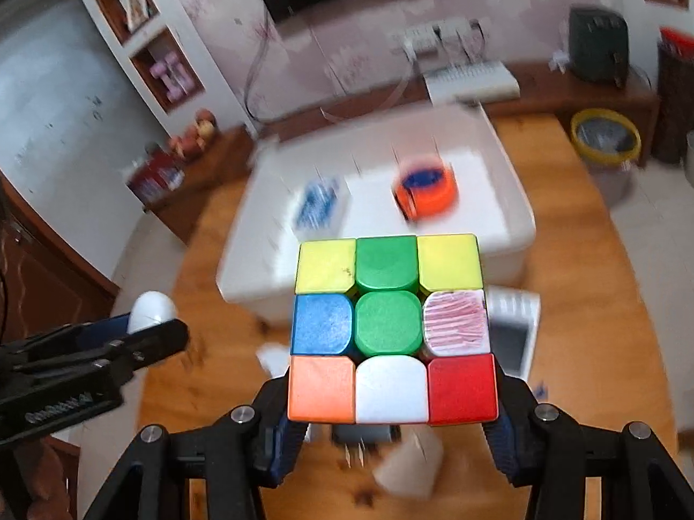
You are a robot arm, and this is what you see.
Prompt: After exchanging the positions of the colourful puzzle cube at <391, 330> and the black plug, would the camera see the black plug as the more distant of the two?
Response: no

Prompt: If the image were displayed upside down on a monitor, which of the black plug or the colourful puzzle cube at <391, 330> would a viewer see further up the screen?
Response: the black plug

Prompt: A time-of-flight sensor at the camera times light round trips. Which gives the longer round trip: the colourful puzzle cube at <391, 330> or the black plug?
Response: the black plug

